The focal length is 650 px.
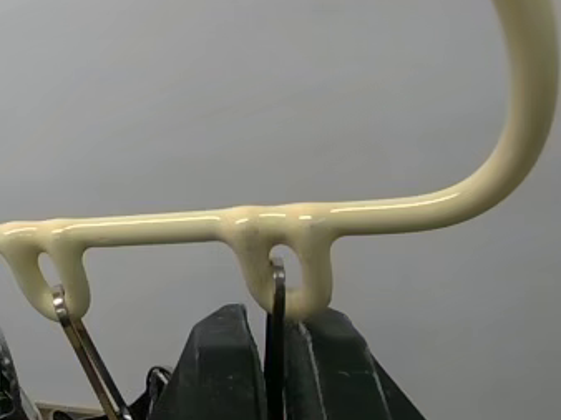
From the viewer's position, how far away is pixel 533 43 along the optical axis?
0.072 meters

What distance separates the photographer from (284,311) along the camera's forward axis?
0.090m

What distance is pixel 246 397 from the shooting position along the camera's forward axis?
7.1 centimetres

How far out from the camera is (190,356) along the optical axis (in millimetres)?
79

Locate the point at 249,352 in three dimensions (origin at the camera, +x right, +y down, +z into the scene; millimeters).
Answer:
(-4, 17, 78)

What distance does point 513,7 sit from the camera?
0.070 meters

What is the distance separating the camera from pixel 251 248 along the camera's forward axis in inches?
3.64

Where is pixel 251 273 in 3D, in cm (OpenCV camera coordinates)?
(-0.4, 0.9, 9.3)

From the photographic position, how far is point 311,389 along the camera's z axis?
74 mm

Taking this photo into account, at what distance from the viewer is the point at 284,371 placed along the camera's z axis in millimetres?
82

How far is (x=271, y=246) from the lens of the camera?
0.305 ft
